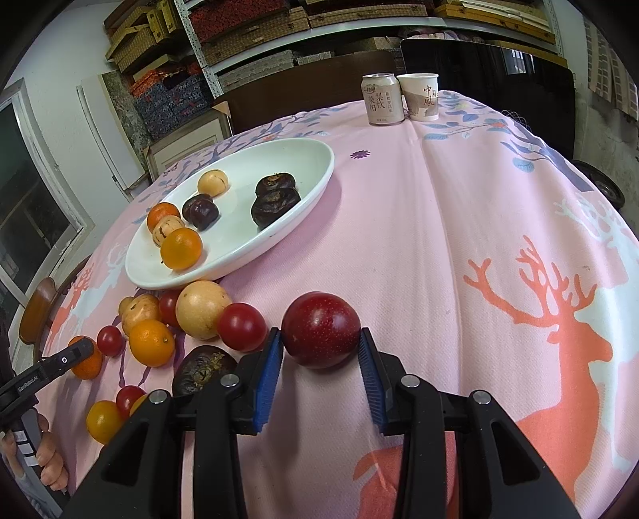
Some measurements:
Could you estimate how far point [124, 157] is from the camera? A rough figure will do. Reply in plain English.
From the viewpoint of this photo, point [124, 157] is 1.01 m away.
Measured from the camera, is point [226, 381] farther than point [457, 280]?
No.
I'd like the distance from the camera to point [161, 141]. A rough figure will do. Reply in plain English.
The distance from the camera to point [161, 141] is 1.08 m.
